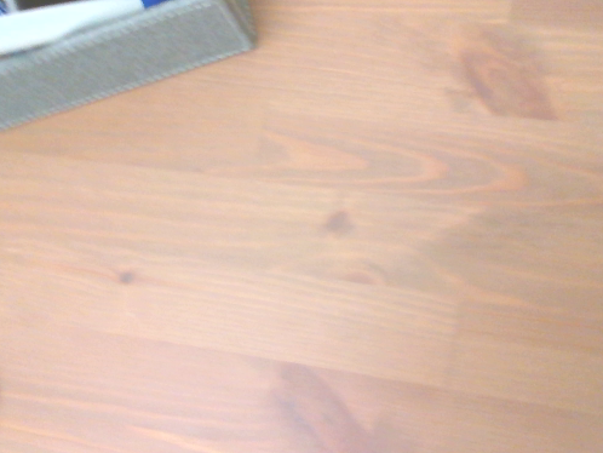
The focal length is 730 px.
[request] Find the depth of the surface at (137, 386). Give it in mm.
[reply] 382
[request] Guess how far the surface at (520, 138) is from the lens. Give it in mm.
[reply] 360
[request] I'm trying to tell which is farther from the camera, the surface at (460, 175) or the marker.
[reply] surface at (460, 175)
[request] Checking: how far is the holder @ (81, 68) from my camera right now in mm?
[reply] 338
